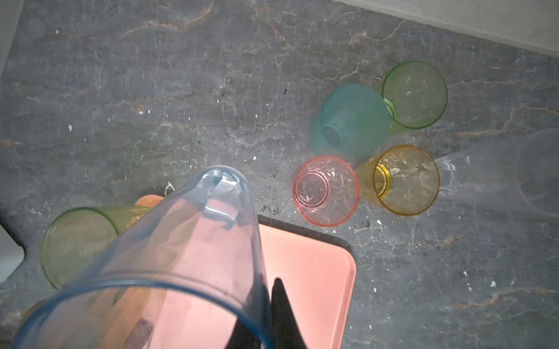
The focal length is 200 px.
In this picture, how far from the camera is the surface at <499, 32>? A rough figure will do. Approximately 347 mm.
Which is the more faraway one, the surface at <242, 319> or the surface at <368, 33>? The surface at <368, 33>.
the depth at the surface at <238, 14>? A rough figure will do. Approximately 352 mm.
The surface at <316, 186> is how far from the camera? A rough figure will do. Approximately 335 mm.
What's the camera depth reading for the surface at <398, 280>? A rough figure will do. Approximately 326 mm.
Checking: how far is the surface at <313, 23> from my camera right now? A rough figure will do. Approximately 349 mm.
